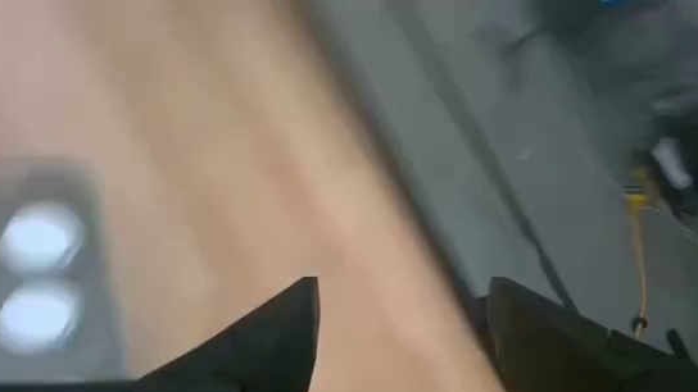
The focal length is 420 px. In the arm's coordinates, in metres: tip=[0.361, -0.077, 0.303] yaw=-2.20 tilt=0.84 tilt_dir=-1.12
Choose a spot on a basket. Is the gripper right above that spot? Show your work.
Basket: pixel (90, 277)
Where the gripper would land: (217, 358)
Offset right in the picture ≈ -0.110 m
Offset up in the picture ≈ 0.061 m
Picture right, in the arm's axes = (cos(yaw), sin(yaw)) = (cos(-2.20), sin(-2.20)) = (-0.589, -0.808)
Picture up, in the arm's axes = (-sin(yaw), cos(yaw)) = (0.808, -0.589)
Move = offset right × picture right + offset up × picture up = -0.110 × (-0.589, -0.808) + 0.061 × (0.808, -0.589) = (0.114, 0.053) m
Goal = tip + move = (0.361, -0.077) + (0.114, 0.053) = (0.475, -0.024) m
Length of the move = √(0.114² + 0.053²) = 0.126 m
Lined up (within 0.02 m)? 0.126 ≥ 0.02, so no
